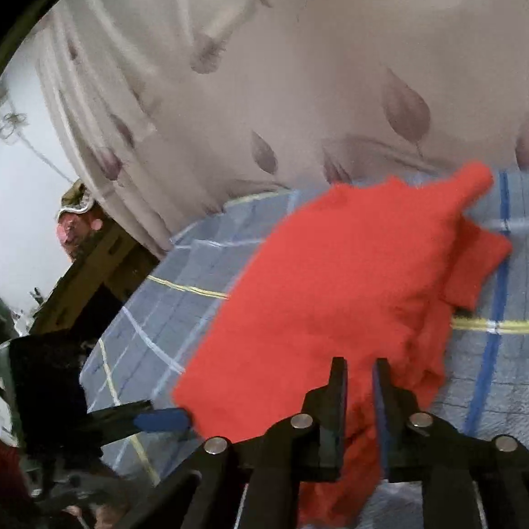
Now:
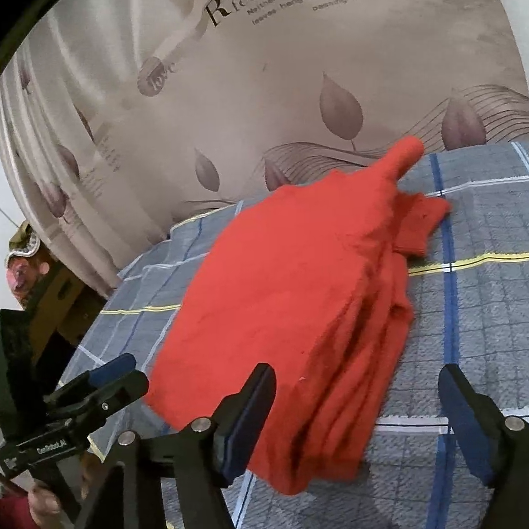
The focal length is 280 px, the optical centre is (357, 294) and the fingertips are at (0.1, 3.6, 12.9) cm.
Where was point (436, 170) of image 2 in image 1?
[504, 194]
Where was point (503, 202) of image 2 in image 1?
out of view
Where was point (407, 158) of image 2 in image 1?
[472, 190]
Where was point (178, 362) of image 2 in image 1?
[219, 358]
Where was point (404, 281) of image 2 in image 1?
[442, 340]
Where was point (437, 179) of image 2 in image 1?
[504, 205]
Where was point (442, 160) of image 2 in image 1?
[512, 184]
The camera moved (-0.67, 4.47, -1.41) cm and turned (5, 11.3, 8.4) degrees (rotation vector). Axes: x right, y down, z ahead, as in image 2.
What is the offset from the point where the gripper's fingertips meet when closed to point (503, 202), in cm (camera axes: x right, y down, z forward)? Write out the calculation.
In image 1: out of view, so can't triangulate
Depth by eye ≈ 21.7 cm
Right of the camera ≈ 13.1 cm
Down from the camera ≈ -8.2 cm
From the fingertips = (right, down, depth) - fingertips = (13.1, -8.2, 21.7) - (0.1, 3.6, 12.9) = (13.0, -11.8, 8.8) cm
Between the fingers? no
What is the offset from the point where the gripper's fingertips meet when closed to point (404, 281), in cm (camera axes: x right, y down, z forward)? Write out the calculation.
In image 1: (442, 340)
Lens distortion: small
Corrected for the turn = (442, 340) rotated by (-5, -11.3, -8.4) degrees = (393, 354)
Disparity in y = 354 - 281 = 73 px
Pixels from centre = 354 - 294 = 60 px
Depth = (focal length × move down - pixels from centre × move ahead) / disparity = (280 × 4.47 - 60 × (-1.41)) / 73 = (1251.6 - (-84.6)) / 73 = 1336.2 / 73 = 18.3 cm
Right of the camera = (x - centre x) × depth / focal length = (404 - 357) × 18.3 / 280 = 3.1 cm
Down from the camera = (y - centre y) × depth / focal length = (281 - 294) × 18.3 / 280 = -0.8 cm
From the fingertips = (right, down, depth) - fingertips = (3.1, -0.8, 18.3) - (0.1, 3.6, 12.9) = (3.0, -4.4, 5.4) cm
Between the fingers? no
